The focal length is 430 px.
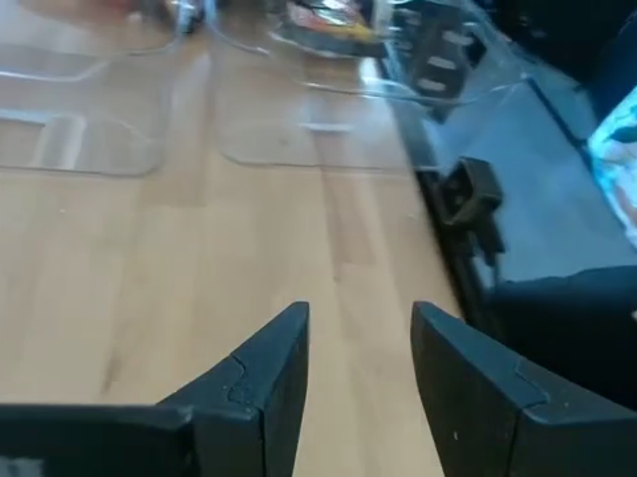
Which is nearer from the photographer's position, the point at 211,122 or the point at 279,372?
the point at 279,372

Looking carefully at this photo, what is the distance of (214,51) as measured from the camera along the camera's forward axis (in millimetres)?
451

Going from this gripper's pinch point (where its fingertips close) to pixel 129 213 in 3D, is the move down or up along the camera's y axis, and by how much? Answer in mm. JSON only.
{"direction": "up", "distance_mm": 37}

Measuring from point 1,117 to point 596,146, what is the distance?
9.169 ft

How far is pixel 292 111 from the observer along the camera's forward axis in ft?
1.38

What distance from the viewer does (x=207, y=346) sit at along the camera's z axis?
10.06 inches

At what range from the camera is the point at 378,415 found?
0.26 metres

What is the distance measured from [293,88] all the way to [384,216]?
0.18 metres

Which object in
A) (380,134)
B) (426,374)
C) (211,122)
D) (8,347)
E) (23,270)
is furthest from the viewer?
(380,134)

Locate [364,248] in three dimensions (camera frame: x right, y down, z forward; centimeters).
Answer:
(3.6, 0.8, 33.7)

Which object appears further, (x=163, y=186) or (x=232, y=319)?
(x=163, y=186)

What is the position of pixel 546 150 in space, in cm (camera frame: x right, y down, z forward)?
(122.5, -47.5, 230.5)

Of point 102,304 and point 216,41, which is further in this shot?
point 216,41

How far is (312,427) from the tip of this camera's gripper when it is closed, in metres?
0.16

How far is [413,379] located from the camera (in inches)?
10.96

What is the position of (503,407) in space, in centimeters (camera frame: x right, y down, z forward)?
(2.7, 2.5, 6.2)

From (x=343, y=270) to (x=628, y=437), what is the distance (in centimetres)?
27.7

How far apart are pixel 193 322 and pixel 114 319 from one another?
4.4cm

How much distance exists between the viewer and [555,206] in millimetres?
1988

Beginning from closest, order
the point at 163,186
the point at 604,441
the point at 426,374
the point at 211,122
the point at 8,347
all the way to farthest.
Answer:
the point at 604,441, the point at 426,374, the point at 8,347, the point at 163,186, the point at 211,122

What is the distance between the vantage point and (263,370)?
0.07 metres

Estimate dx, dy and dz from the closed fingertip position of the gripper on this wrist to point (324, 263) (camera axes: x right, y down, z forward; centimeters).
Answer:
(-0.6, -0.2, 20.8)

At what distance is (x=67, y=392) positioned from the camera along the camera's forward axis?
0.22 meters

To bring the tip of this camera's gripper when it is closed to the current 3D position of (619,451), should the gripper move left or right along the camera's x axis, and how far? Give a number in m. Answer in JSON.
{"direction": "right", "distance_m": 0.019}

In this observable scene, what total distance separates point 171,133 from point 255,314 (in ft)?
0.59

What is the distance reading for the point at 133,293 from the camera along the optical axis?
0.26 meters
